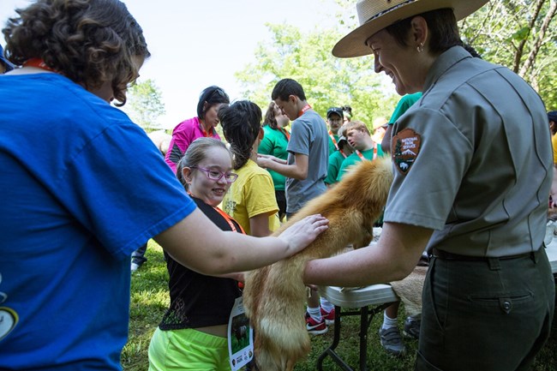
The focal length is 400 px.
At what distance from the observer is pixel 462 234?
1.38 m

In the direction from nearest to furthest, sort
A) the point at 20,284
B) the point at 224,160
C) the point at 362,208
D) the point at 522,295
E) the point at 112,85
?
the point at 20,284 → the point at 112,85 → the point at 522,295 → the point at 362,208 → the point at 224,160

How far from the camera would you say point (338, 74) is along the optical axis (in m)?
26.8

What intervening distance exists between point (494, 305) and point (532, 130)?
611 millimetres

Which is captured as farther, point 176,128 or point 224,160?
point 176,128

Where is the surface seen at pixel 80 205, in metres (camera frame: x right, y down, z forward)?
(-0.47, 0.05, 0.97)

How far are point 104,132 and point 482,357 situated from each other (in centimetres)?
142

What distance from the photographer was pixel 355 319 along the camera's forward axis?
5.09 metres

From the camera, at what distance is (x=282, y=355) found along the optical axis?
168cm

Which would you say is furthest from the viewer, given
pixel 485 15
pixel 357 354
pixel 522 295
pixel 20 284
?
pixel 485 15

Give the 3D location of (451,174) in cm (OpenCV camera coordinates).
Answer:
(52, -3, 122)

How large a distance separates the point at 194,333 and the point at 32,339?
4.01ft

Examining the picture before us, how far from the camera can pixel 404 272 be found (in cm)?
138

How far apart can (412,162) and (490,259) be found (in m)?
0.45

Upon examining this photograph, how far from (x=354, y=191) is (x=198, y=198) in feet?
3.31

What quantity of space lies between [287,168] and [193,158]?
199cm

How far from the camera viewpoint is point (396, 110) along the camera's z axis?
354cm

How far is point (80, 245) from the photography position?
101 centimetres

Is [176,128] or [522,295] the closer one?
[522,295]

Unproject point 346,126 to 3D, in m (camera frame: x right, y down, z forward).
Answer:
(0.97, -0.85, 5.77)

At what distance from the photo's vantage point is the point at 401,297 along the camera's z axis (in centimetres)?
275

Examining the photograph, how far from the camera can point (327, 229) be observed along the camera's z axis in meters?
1.70
